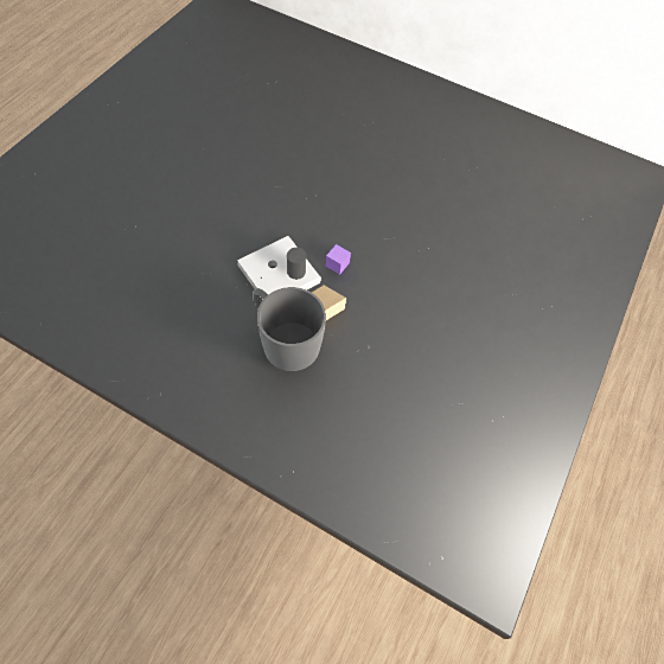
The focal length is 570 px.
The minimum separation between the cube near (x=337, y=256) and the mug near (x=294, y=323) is 0.105 m.
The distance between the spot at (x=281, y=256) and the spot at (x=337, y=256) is 0.088 m.
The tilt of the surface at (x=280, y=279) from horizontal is 1°.
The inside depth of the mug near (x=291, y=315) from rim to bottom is 0.084 m.
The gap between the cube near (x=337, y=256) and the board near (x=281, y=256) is 0.025 m.
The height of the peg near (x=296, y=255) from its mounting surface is 0.043 m.
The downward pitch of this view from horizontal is 61°.
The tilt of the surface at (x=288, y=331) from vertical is 90°.
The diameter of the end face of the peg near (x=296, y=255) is 0.029 m.
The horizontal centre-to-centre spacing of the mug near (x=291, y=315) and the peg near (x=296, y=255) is 0.123 m.
